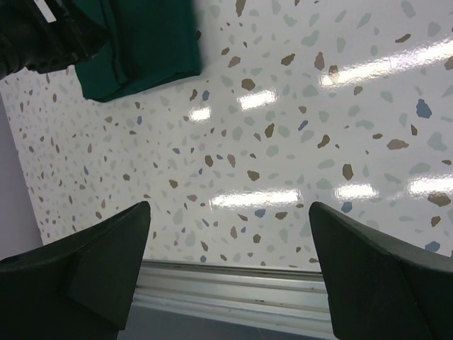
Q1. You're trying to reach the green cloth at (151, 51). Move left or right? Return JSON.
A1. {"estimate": "left"}

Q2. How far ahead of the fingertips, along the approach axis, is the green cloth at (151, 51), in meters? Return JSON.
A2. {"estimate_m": 0.318}

